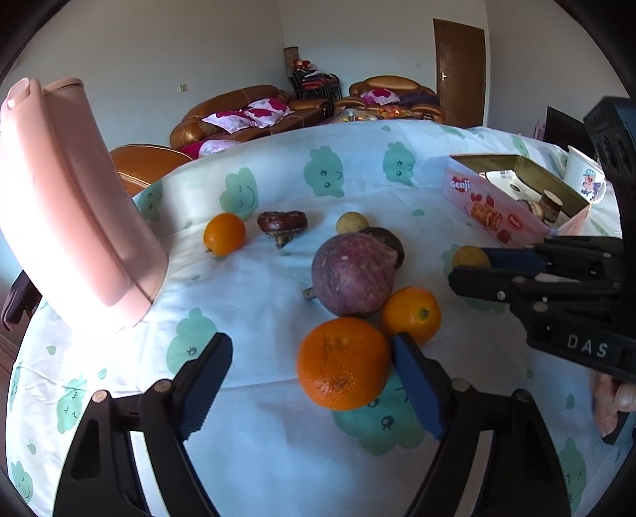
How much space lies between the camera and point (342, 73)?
3143 millimetres

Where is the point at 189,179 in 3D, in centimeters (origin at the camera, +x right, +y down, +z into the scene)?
(-14.0, -10.7, 24.2)

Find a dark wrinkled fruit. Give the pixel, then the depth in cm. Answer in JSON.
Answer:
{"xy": [282, 223], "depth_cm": 19.5}

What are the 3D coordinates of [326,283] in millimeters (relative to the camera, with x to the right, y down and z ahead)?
(8, 6, 127)

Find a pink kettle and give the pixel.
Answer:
(72,207)

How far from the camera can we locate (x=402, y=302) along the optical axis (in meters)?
0.118

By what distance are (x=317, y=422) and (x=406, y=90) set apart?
4182 millimetres

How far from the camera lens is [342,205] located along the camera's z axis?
242mm

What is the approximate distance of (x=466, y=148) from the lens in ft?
0.844

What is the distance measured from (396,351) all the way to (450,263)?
4.29 inches

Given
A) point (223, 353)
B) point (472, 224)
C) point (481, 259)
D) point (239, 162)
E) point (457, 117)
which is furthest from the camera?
point (457, 117)

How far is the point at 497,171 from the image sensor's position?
262 millimetres

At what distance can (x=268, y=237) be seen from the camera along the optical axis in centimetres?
22.2

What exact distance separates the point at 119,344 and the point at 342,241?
19.8cm

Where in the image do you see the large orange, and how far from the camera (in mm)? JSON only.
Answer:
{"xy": [343, 363], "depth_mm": 100}

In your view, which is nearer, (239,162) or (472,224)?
(472,224)

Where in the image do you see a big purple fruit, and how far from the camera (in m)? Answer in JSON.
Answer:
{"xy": [352, 275], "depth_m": 0.122}

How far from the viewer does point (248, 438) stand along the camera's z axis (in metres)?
0.105

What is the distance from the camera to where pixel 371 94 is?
9.018 ft

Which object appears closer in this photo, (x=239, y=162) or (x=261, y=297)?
(x=261, y=297)
